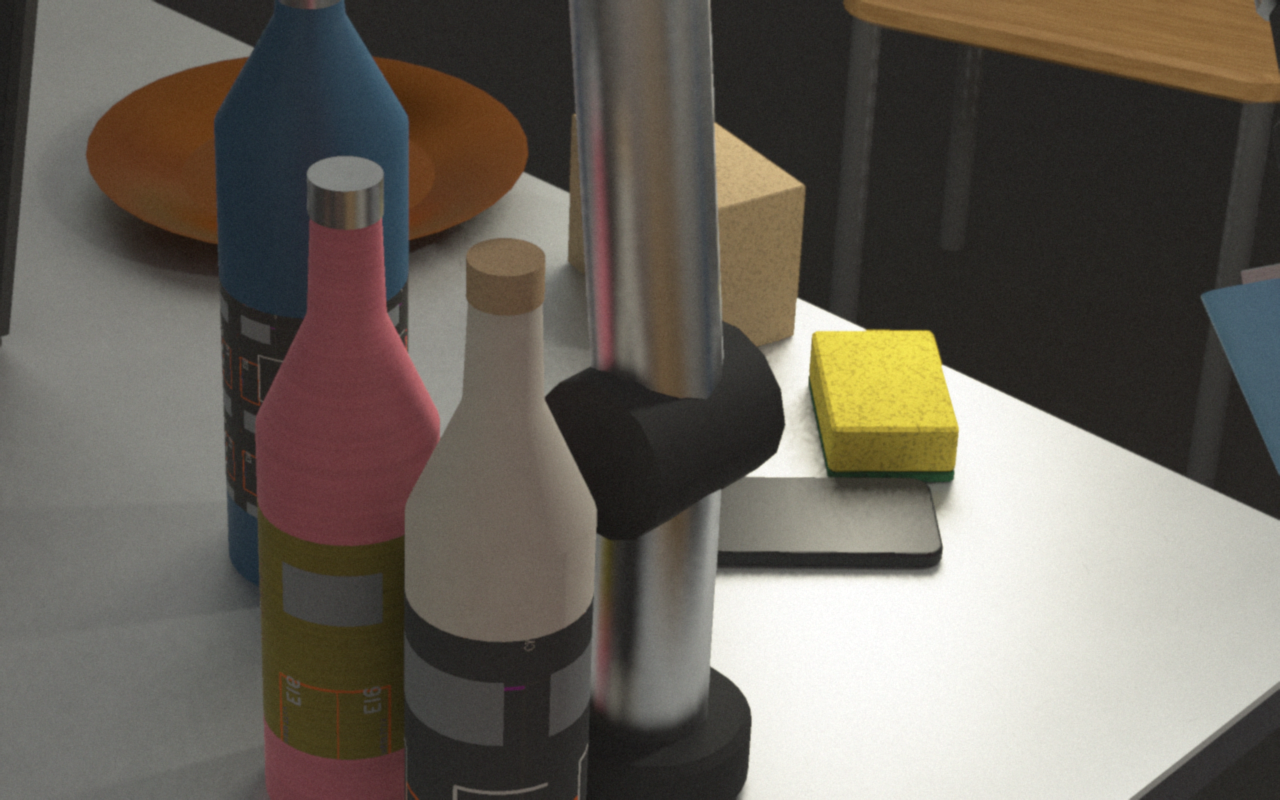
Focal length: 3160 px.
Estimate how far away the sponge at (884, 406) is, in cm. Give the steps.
Actual span ≈ 7.3 cm
Endpoints: (813, 406), (952, 406)
Apparent span = 952 − 813 = 139 px
Depth = focal length × actual span ÷ apparent span = 3160 × 7.3 ÷ 139 = 166.0 cm
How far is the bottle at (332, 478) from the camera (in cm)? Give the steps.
Actual span ≈ 6.7 cm
Endpoints: (257, 478), (418, 478)
Apparent span = 418 − 257 = 161 px
Depth = focal length × actual span ÷ apparent span = 3160 × 6.7 ÷ 161 = 131.5 cm
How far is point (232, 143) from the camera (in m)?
1.411
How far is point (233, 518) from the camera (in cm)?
152.3
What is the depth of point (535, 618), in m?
1.237
